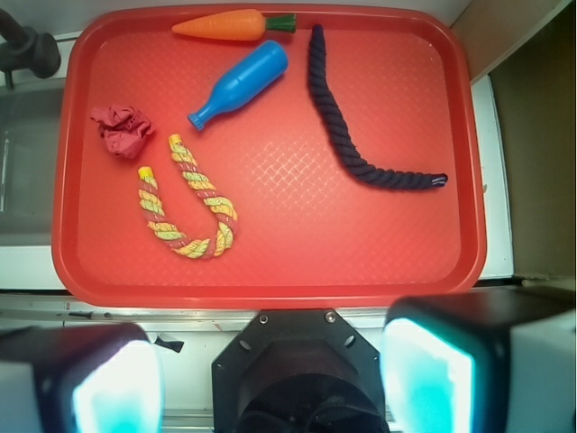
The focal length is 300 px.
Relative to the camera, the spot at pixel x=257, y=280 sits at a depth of 0.275 m.
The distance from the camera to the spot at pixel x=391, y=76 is 0.292 m.
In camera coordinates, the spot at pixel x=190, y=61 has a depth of 0.290 m.
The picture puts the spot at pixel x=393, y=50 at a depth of 0.294 m.
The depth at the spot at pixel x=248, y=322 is 0.273 m.
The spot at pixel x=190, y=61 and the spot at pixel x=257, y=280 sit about 0.225 m from each other.
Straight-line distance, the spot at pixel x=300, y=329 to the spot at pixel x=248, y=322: 0.050 m.
